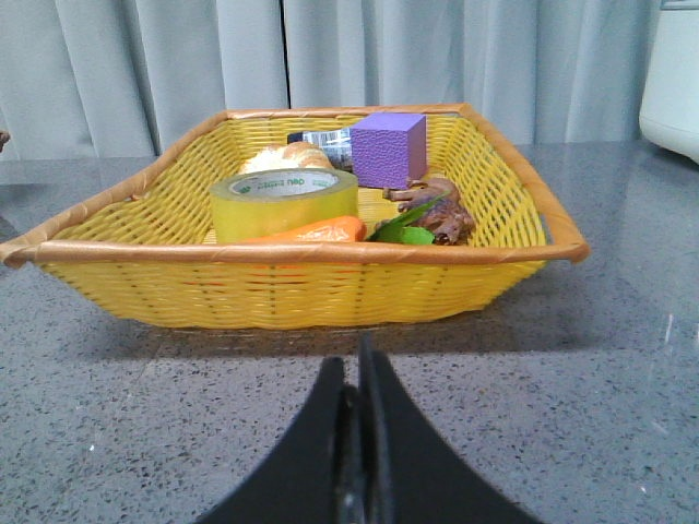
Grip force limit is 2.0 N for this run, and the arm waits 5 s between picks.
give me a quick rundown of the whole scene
A yellow woven basket with a tan rim sits on a speckled grey countertop, holding a roll of tape, a purple block, an orange carrot-like item and a few other things. A pale ribbed curtain or panel is behind it, and part of a white object shows at the right edge. A dark, blurry gripper shape points in from the bottom of the frame.

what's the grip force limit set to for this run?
The grip force limit is 2.0 N.

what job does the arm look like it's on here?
Picking or placing items in a container

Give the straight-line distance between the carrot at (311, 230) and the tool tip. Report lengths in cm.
22.4 centimeters

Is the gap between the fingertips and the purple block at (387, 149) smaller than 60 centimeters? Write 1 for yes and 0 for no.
1

